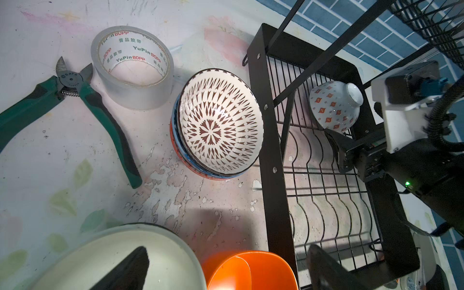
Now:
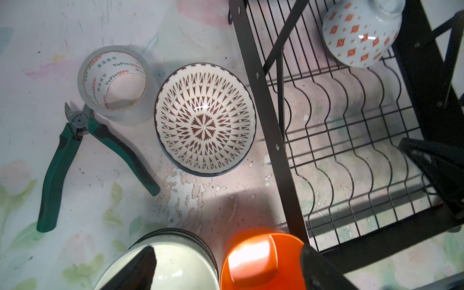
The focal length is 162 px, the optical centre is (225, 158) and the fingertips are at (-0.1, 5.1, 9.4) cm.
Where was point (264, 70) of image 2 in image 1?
[274, 103]
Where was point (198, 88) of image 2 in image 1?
[217, 95]
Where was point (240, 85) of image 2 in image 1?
[256, 105]
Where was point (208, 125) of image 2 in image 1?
[214, 132]
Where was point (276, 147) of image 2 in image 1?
[273, 170]
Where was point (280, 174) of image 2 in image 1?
[272, 197]
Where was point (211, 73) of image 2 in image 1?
[235, 86]
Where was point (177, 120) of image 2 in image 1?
[190, 115]
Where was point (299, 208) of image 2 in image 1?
[290, 231]
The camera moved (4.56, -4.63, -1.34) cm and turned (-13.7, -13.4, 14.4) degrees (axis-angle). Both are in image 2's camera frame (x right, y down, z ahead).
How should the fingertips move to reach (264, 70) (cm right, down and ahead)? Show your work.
Match in image 1: (274, 103)
Lens distortion: small
With the camera's turn undone = (274, 103) rotated by (13.7, 13.4, -14.4) degrees = (304, 27)
Disparity in y = 27 - 70 = -43 px
Pixels from centre = 27 - 158 = -131 px
Depth = (focal length * move down - pixels from centre * move ahead) / disparity = (162 * (-4.63) - (-131) * (-1.34)) / (-43) = (-750.06 - 175.54) / (-43) = -925.6 / (-43) = 21.5 cm
Right of the camera: about 5.1 cm
Down from the camera: about -10.9 cm
From the fingertips = (right, down, depth) - fingertips = (5.1, -10.9, 21.5) - (-0.1, 5.1, 9.4) = (5.2, -16.0, 12.1) cm
Would closing now pinch that exact spot? no
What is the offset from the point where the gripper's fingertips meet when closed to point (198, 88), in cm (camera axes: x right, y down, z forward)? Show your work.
Match in image 1: (217, 95)
Lens distortion: small
With the camera's turn undone = (217, 95) rotated by (13.7, 13.4, -14.4) degrees = (233, 44)
Disparity in y = 44 - 88 = -44 px
Pixels from centre = 44 - 158 = -114 px
Depth = (focal length * move down - pixels from centre * move ahead) / disparity = (162 * (-4.63) - (-114) * (-1.34)) / (-44) = (-750.06 - 152.76) / (-44) = -902.82 / (-44) = 20.5 cm
Right of the camera: about -3.4 cm
Down from the camera: about -8.3 cm
From the fingertips = (right, down, depth) - fingertips = (-3.4, -8.3, 20.5) - (-0.1, 5.1, 9.4) = (-3.3, -13.4, 11.1) cm
Would closing now pinch that exact spot? no
